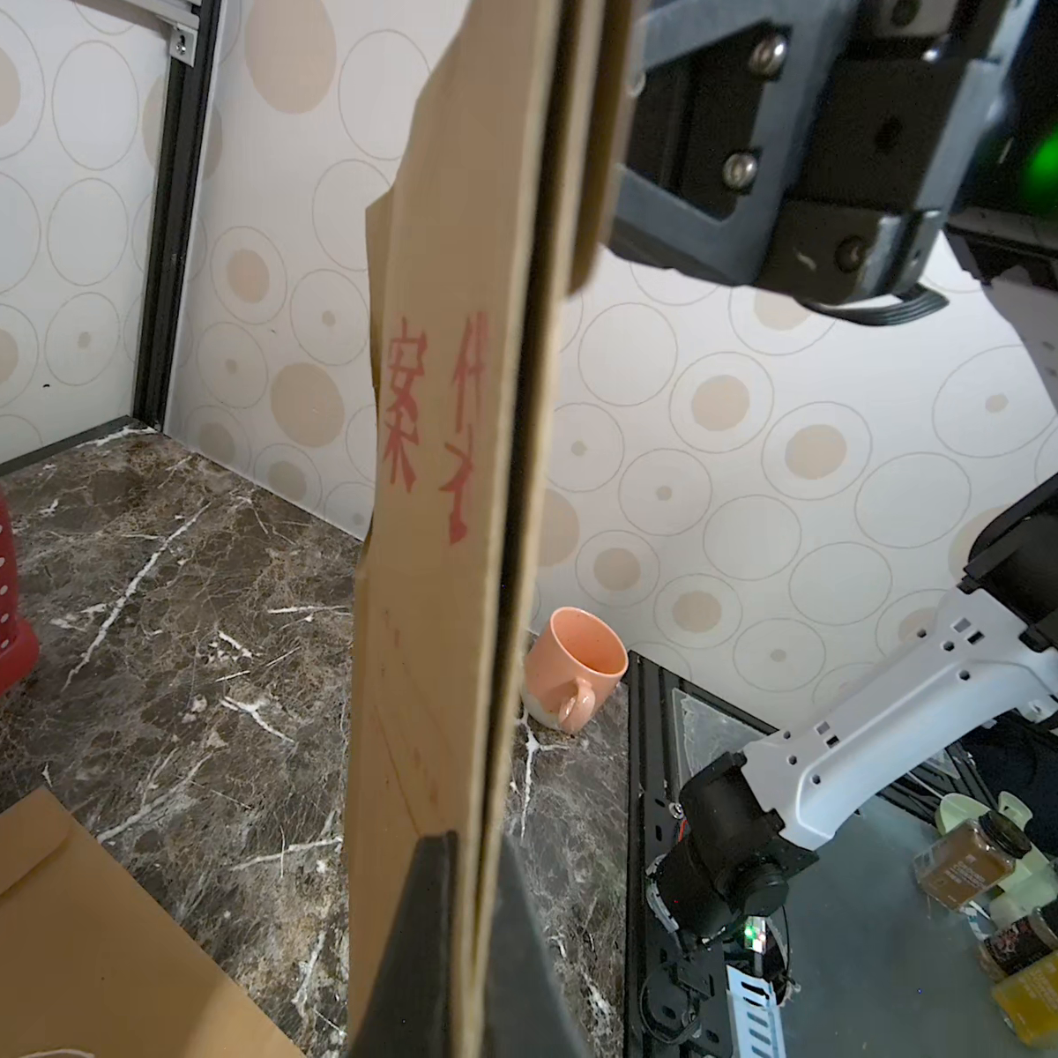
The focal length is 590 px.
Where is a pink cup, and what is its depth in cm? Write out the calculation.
Position in the image: (559, 666)
Opposite edges: (541, 722), (601, 621)
Apparent span = sqrt((601 - 541)^2 + (722 - 621)^2) = 117 px
Real span ≈ 11.8 cm
Depth = focal length * real span / apparent span = 590 * 11.8 / 117 = 59.5 cm
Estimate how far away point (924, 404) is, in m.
0.594
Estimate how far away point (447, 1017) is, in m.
0.065
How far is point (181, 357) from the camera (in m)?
0.802
